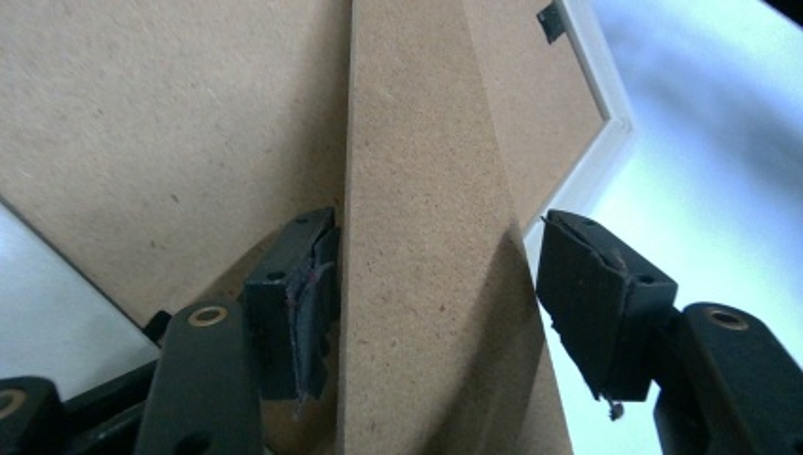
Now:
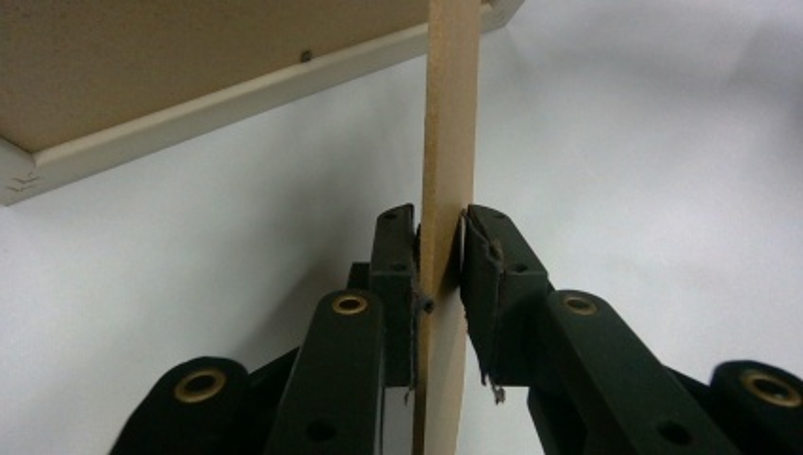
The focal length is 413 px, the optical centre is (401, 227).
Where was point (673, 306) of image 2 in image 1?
hidden
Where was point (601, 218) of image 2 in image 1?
hidden
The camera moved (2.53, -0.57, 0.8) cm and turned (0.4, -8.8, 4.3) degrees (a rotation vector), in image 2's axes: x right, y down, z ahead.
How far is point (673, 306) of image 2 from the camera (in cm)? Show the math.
Same point in image 1: hidden, so can't triangulate
Estimated depth ≈ 16.9 cm
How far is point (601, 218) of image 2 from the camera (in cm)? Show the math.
Same point in image 1: hidden, so can't triangulate
Estimated depth ≈ 18.4 cm
